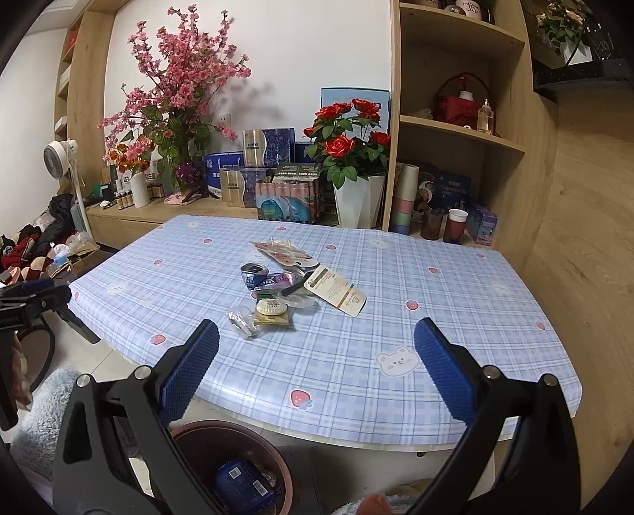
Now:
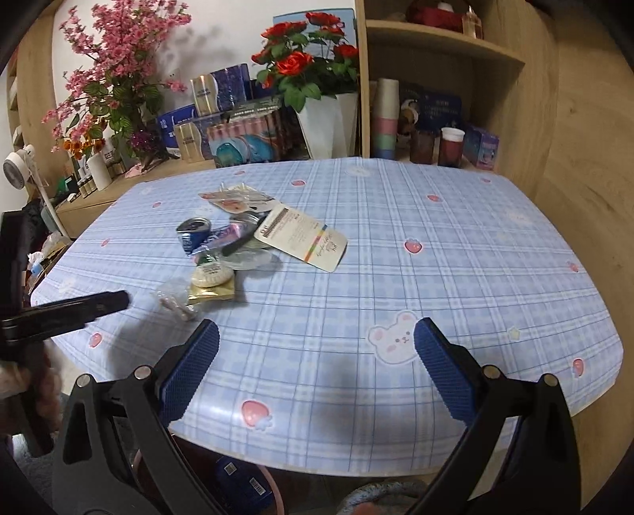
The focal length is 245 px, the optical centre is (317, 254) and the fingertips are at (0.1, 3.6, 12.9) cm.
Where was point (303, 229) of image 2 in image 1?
[337, 285]
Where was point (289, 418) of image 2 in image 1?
[323, 402]
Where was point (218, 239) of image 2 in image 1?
[274, 283]
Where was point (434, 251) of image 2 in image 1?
[427, 310]
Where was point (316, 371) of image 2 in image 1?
[342, 375]
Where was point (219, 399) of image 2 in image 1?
[275, 388]
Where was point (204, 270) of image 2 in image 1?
[268, 303]
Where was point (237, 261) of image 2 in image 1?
[290, 301]
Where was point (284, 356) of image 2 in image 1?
[322, 365]
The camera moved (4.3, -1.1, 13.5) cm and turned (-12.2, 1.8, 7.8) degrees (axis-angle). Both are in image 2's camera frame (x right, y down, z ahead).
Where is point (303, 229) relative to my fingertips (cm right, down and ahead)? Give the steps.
In image 1: (337, 285)
Lens distortion: small
Without the rotation = (337, 285) rotated by (12.2, -1.8, -7.8) degrees = (330, 230)
Disparity in x = 330 - 303 = 27 px
Pixels from centre = 330 - 317 = 13 px
Depth = (focal length × move right - pixels from centre × move ahead) / disparity = (245 × 4.3 - 13 × 13.5) / 27 = (1053.5 - 175.5) / 27 = 878 / 27 = 32.5 cm
Right of the camera = (x - centre x) × depth / focal length = (303 - 317) × 32.5 / 245 = -1.9 cm
Down from the camera = (y - centre y) × depth / focal length = (229 - 254) × 32.5 / 245 = -3.3 cm
Offset = (right, down, depth) - fingertips = (-1.9, -3.3, 32.5) - (0.1, 3.6, 12.9) = (-2.0, -6.9, 19.6) cm
Between the fingers? no
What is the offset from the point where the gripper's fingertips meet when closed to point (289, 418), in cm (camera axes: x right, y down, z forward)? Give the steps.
In image 1: (323, 402)
Lens distortion: large, but it mostly cancels out here
Without the rotation = (323, 402) rotated by (12.2, -1.8, -7.8) degrees = (330, 337)
Disparity in y = 337 - 418 = -81 px
Pixels from centre = 337 - 254 = 83 px
Depth = (focal length × move down - pixels from centre × move ahead) / disparity = (245 × (-1.1) - 83 × 13.5) / (-81) = (-269.5 - 1120.5) / (-81) = -1390 / (-81) = 17.2 cm
Right of the camera ≈ -2.4 cm
Down from the camera ≈ 13.9 cm
Offset = (right, down, depth) - fingertips = (-2.4, 13.9, 17.2) - (0.1, 3.6, 12.9) = (-2.5, 10.3, 4.3) cm
Between the fingers? no
